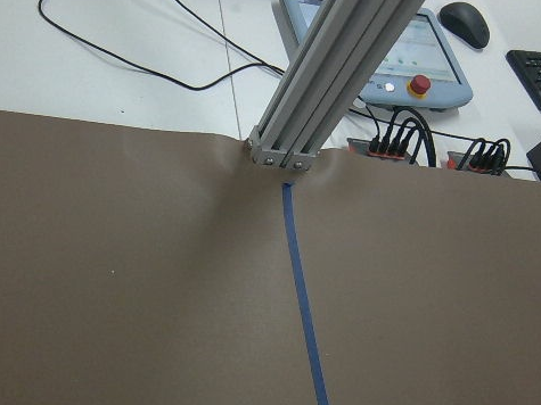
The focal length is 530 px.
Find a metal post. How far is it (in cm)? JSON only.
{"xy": [327, 77], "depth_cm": 44.2}
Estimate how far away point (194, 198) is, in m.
0.495
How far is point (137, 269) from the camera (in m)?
0.445
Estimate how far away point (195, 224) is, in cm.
48.3
